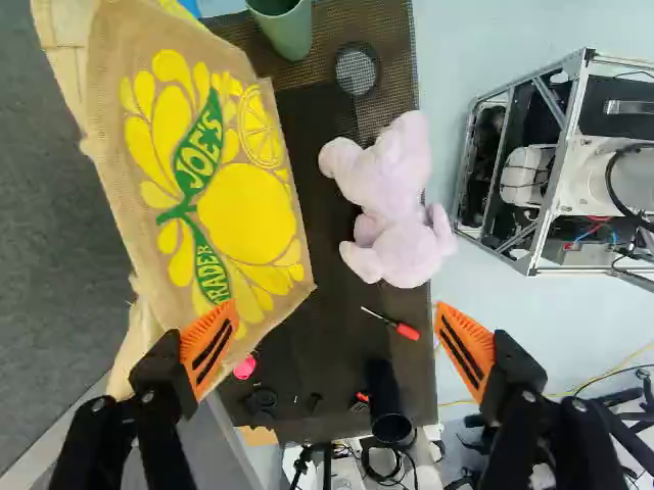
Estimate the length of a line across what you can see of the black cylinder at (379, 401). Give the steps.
Physical size ≈ 7.2 cm
Endpoints: (368, 403), (400, 399)
Apparent size = √((400 − 368)² + (403 − 399)²) = 32 px
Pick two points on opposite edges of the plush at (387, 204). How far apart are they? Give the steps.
Physical size ≈ 23.5 cm
Endpoints: (373, 145), (408, 287)
Apparent size = √((408 − 373)² + (287 − 145)²) = 146 px
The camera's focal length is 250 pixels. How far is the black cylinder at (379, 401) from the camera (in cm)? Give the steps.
Distance from the camera = focal length × physical size ÷ apparent size = 250 × 7.2 ÷ 32 = 56.2 cm
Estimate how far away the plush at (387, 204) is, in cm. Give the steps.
Distance from the camera = focal length × physical size ÷ apparent size = 250 × 23.5 ÷ 146 = 40.2 cm
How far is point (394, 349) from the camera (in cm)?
66.9
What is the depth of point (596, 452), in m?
0.081
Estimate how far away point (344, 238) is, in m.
0.558
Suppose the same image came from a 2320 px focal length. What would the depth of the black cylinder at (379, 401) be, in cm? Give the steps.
Distance from the camera = focal length × physical size ÷ apparent size = 2320 × 7.2 ÷ 32 = 522.0 cm
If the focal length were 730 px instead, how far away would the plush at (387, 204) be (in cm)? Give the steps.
Distance from the camera = focal length × physical size ÷ apparent size = 730 × 23.5 ÷ 146 = 117.5 cm
